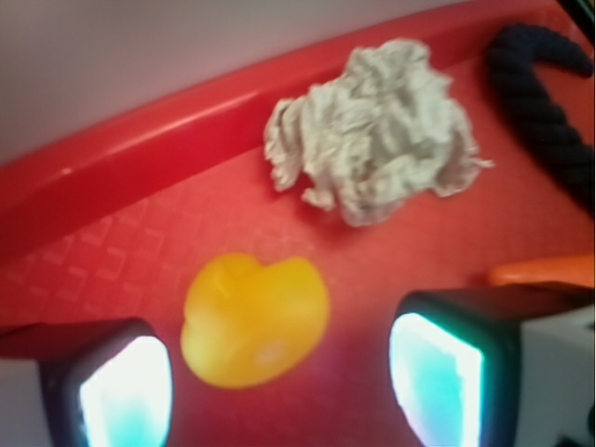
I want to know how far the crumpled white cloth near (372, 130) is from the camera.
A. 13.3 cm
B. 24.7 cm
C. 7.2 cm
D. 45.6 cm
C
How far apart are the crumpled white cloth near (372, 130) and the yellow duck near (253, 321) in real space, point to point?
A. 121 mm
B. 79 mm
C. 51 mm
C
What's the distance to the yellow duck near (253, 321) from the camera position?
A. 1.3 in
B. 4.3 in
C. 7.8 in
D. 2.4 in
D
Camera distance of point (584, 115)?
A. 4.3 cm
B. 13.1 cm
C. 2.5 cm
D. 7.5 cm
B
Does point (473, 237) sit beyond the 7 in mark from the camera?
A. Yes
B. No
B
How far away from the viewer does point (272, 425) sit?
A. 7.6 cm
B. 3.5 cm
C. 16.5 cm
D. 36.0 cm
A
